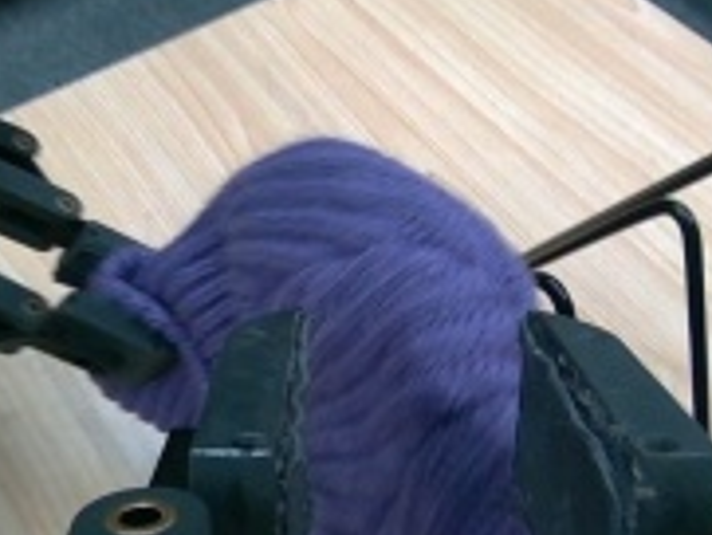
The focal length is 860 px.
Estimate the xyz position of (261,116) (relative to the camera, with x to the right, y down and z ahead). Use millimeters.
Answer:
(-48, -76, 439)

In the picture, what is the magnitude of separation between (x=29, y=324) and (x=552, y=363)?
16.1 cm

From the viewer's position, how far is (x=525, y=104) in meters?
0.44

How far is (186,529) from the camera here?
66 mm

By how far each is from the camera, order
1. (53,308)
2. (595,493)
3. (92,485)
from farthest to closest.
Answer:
(92,485) > (53,308) > (595,493)

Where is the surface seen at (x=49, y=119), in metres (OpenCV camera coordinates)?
(-0.157, -0.075, 0.439)

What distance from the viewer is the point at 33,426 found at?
1.092 ft

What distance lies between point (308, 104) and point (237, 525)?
384 millimetres

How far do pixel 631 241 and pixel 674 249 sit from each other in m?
0.02

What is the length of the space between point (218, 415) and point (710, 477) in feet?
0.14

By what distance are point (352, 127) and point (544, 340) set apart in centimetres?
34.3

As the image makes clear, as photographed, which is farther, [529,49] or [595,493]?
[529,49]

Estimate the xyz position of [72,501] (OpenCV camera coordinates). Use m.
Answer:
(-0.107, 0.088, 0.314)

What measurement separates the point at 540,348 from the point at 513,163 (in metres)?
0.33

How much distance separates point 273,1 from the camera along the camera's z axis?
1.619ft

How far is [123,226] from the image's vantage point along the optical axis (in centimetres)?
39.7

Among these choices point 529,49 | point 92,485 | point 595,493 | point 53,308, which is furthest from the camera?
point 529,49

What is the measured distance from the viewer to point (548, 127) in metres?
0.43

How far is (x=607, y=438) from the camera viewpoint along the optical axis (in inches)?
3.09

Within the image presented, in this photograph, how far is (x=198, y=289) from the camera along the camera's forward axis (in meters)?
0.23

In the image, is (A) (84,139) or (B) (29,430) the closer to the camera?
(B) (29,430)

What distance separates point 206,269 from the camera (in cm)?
23.0

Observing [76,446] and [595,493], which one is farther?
[76,446]
